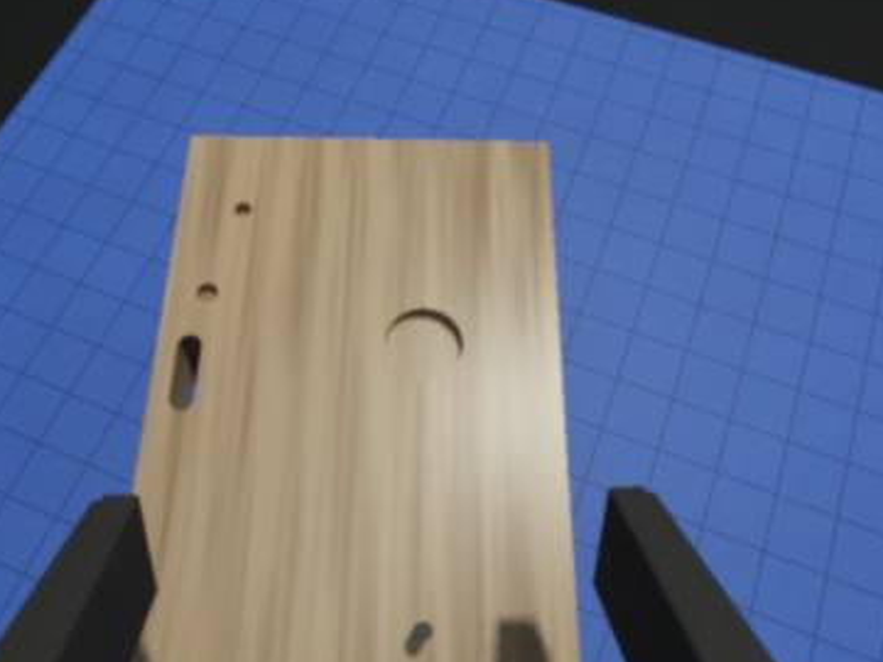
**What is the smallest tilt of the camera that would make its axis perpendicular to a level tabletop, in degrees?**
about 25 degrees

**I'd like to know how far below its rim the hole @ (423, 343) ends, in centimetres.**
about 0.4 cm

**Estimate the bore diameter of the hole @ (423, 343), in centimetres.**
about 2.1 cm

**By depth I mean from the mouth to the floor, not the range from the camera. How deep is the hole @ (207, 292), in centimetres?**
about 0.3 cm

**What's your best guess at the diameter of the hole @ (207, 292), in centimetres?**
about 0.6 cm

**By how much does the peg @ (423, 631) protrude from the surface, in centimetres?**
about 0.9 cm

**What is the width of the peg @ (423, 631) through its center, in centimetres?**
about 0.4 cm

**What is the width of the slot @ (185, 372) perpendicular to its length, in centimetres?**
about 0.7 cm

